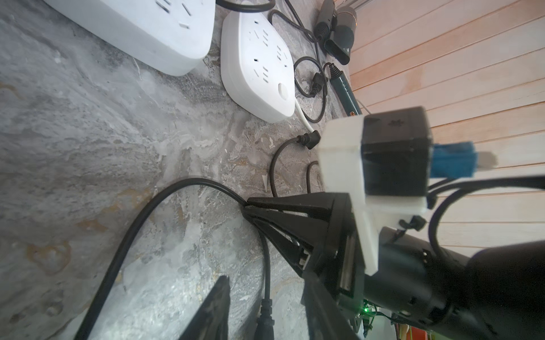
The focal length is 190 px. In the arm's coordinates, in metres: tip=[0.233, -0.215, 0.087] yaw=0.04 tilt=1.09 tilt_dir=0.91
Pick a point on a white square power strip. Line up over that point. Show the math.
White square power strip: at (256, 57)
Going straight down, the gripper lands at: (191, 266)
Offset right in the picture: about 0.027 m
Offset up in the picture: about 0.174 m
Picture right, in the arm's axes = (cos(yaw), sin(yaw)) = (cos(0.04), sin(0.04)) = (0.999, 0.040)
Picture up, in the arm's axes = (-sin(yaw), cos(yaw)) = (-0.040, 0.999)
Move = offset right * picture right + offset up * picture up = 0.027 * (0.999, 0.040) + 0.174 * (-0.040, 0.999) = (0.020, 0.175) m
Goal = tip + move = (0.233, -0.215) + (0.020, 0.175) = (0.253, -0.040) m
Distance to move = sqrt(0.020^2 + 0.175^2) = 0.176 m
Lined up before the move (within 0.02 m)? 0.176 >= 0.02, so no
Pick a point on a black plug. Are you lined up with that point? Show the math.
Black plug: at (318, 82)
Going straight down, the gripper lands at: (191, 266)
Offset right in the picture: about 0.211 m
Offset up in the picture: about 0.275 m
Picture right, in the arm's axes = (cos(yaw), sin(yaw)) = (cos(0.04), sin(0.04)) = (0.999, 0.040)
Picture up, in the arm's axes = (-sin(yaw), cos(yaw)) = (-0.040, 0.999)
Move = offset right * picture right + offset up * picture up = 0.211 * (0.999, 0.040) + 0.275 * (-0.040, 0.999) = (0.200, 0.283) m
Goal = tip + move = (0.233, -0.215) + (0.200, 0.283) = (0.433, 0.068) m
Distance to move = sqrt(0.200^2 + 0.283^2) = 0.347 m
Lined up (within 0.02 m)? 0.347 >= 0.02, so no
